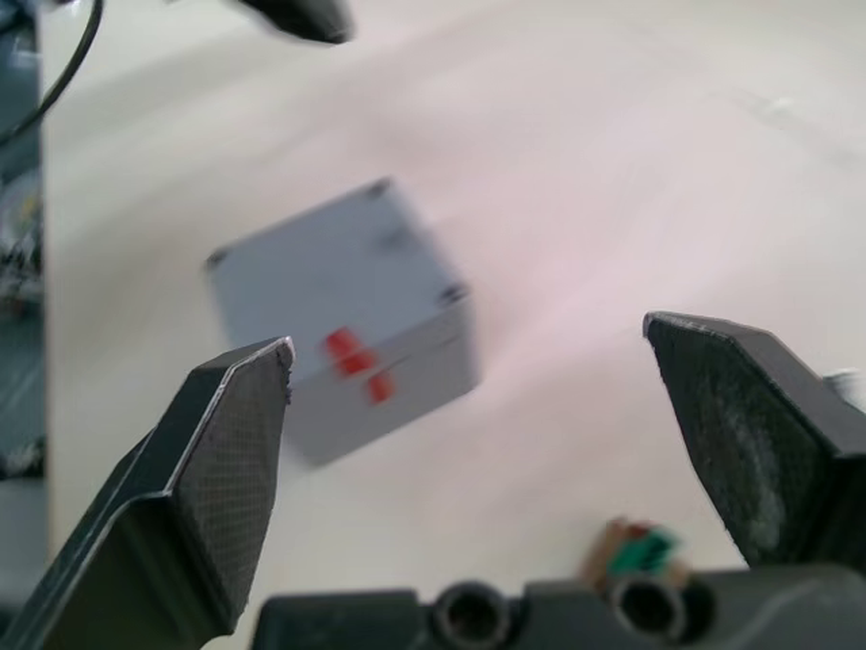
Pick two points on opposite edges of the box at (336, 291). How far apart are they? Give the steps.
Physical size ≈ 8.7 cm
Endpoints: (297, 215), (404, 424)
Size in pixels = sqrt((404 - 297)^2 + (424 - 215)^2) = 235 px
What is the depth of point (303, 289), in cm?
17.8
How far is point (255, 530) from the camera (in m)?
0.08
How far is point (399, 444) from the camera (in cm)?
20.4
